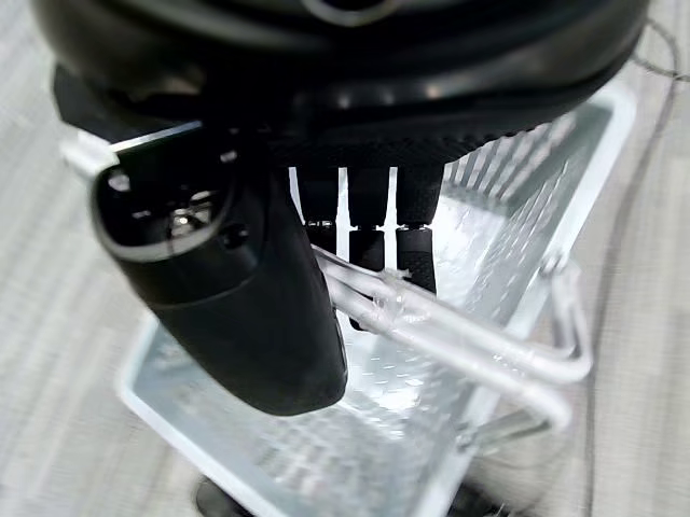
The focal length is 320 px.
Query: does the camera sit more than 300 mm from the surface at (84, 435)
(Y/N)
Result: Y
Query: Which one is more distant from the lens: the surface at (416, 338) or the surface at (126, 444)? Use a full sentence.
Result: Comparing how far the surface at (416, 338) and the surface at (126, 444) are from the camera, the farther is the surface at (126, 444).
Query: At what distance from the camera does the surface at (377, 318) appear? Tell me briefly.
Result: The depth of the surface at (377, 318) is 99 mm.
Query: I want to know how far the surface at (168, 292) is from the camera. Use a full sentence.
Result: The camera is separated from the surface at (168, 292) by 49 mm.
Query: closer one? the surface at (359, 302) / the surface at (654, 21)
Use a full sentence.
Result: Measured from the camera, the closer of the surface at (359, 302) and the surface at (654, 21) is the surface at (359, 302).
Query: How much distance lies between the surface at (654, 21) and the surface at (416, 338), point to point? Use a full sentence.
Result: The distance separating the surface at (654, 21) and the surface at (416, 338) is roughly 1079 mm.
